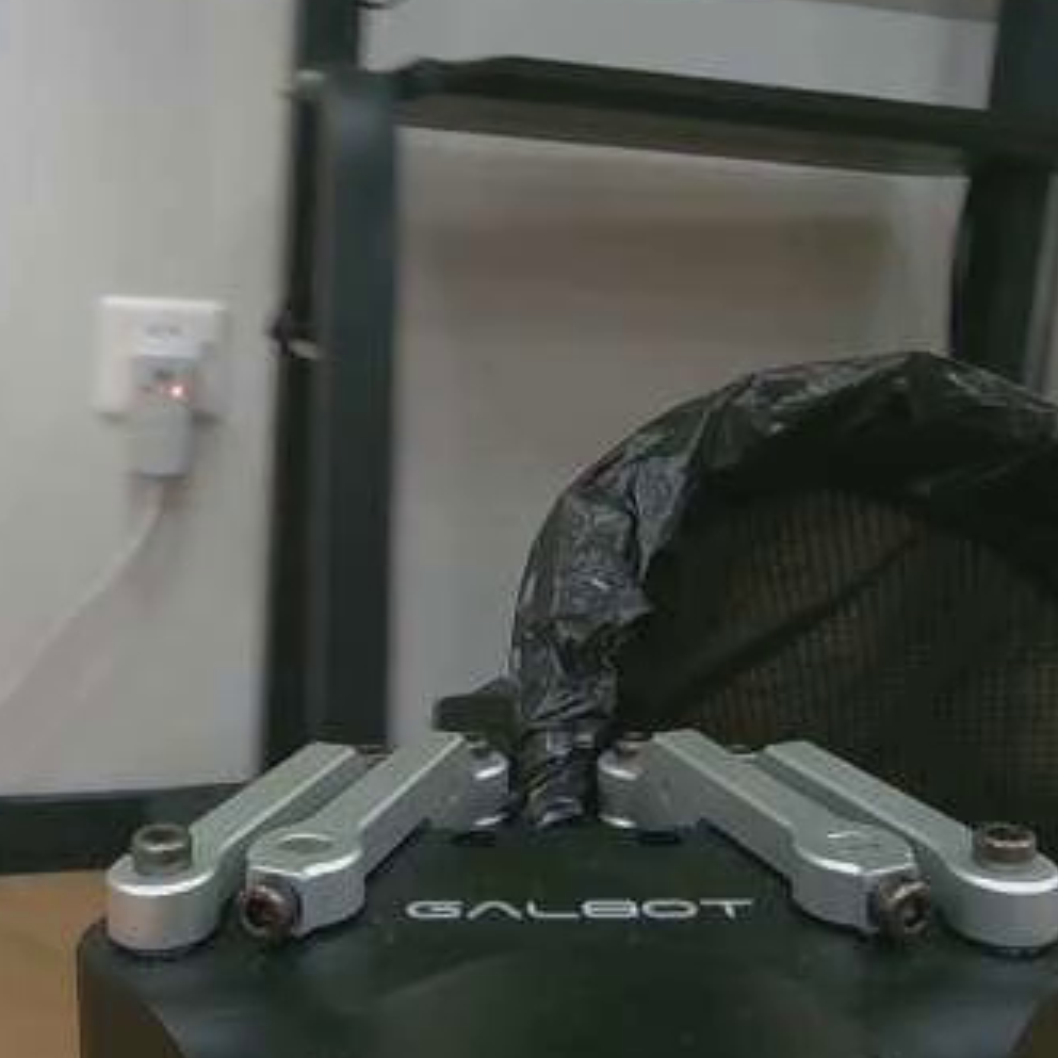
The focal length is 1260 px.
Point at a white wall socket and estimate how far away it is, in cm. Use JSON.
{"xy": [132, 324], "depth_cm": 89.0}
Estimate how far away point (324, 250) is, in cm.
65.8
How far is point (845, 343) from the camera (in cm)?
103.8
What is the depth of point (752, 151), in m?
0.853
